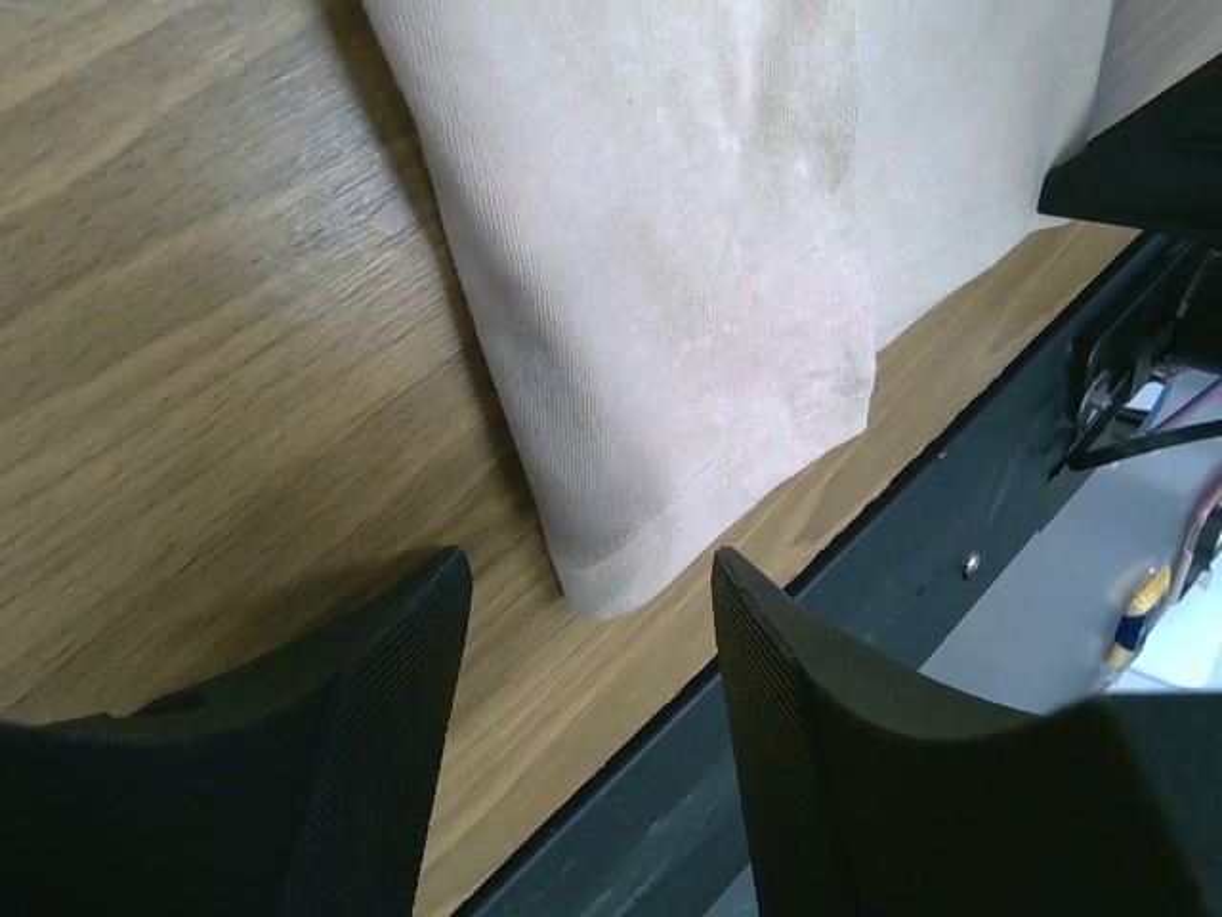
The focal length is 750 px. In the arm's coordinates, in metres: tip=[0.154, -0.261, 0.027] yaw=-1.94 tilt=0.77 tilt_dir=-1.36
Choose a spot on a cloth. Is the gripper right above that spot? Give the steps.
Cloth: at (707, 199)
Where the gripper would land: (554, 539)
Offset right in the image ≈ 0.041 m
Offset up in the image ≈ 0.064 m
Image right, in the arm's axes = (cos(yaw), sin(yaw)) = (cos(-1.94), sin(-1.94)) = (-0.361, -0.933)
Image up, in the arm's axes = (-sin(yaw), cos(yaw)) = (0.933, -0.361)
Move = offset right × image right + offset up × image up = 0.041 × (-0.361, -0.933) + 0.064 × (0.933, -0.361) = (0.045, -0.061) m
Target = tip + move = (0.154, -0.261) + (0.045, -0.061) = (0.199, -0.322) m
Distance to move = √(0.045² + (-0.061)²) = 0.076 m
Lined up (within 0.02 m)? 0.076 ≥ 0.02, so no
